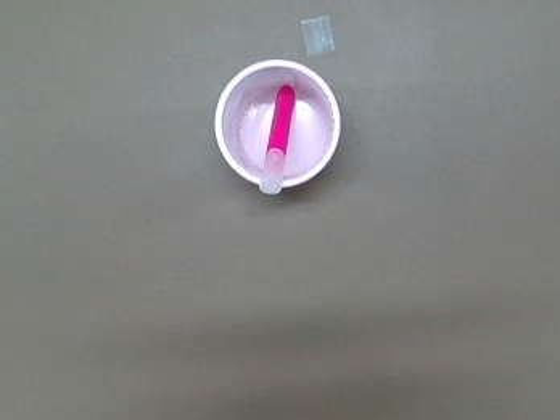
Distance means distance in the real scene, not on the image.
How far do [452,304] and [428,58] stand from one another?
21.5 cm

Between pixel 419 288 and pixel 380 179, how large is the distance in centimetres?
10.4

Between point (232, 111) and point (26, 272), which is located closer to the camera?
point (232, 111)

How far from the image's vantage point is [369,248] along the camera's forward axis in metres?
0.55

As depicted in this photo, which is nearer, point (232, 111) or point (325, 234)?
point (232, 111)

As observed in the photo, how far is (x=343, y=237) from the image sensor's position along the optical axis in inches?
21.74

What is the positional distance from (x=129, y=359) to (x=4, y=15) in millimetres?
321

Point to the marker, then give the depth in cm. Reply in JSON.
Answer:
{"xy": [282, 132], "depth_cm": 47.7}

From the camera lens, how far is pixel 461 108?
1.768 feet

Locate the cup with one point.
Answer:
(319, 139)

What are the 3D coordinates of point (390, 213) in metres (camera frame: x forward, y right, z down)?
(0.548, 0.097, 0.004)

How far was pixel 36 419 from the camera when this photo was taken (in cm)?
58.1

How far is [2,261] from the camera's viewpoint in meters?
0.57

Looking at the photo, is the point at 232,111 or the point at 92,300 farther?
the point at 92,300

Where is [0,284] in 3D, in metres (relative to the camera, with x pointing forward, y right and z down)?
(0.575, -0.256, 0.069)

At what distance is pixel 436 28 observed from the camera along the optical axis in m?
0.54

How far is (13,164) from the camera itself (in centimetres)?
56.7

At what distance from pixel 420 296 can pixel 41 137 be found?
36.5cm

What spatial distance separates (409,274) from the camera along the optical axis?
551 mm
